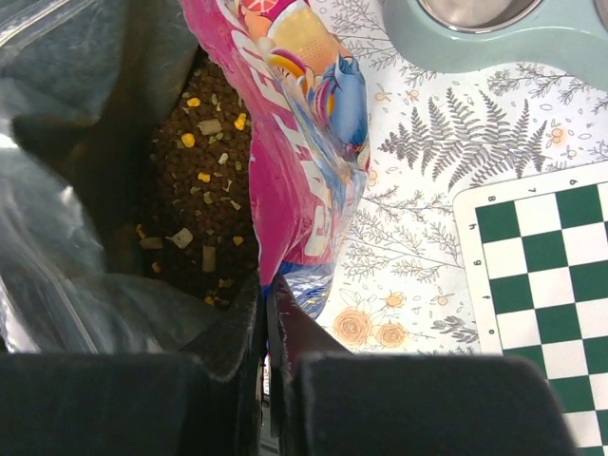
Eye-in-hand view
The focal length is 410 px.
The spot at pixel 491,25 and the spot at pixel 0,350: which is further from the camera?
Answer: The spot at pixel 0,350.
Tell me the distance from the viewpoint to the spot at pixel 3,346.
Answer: 447 mm.
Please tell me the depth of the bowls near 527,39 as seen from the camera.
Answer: 375 mm.
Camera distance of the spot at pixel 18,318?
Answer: 153 mm.
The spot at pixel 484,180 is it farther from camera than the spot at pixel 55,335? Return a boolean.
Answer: True
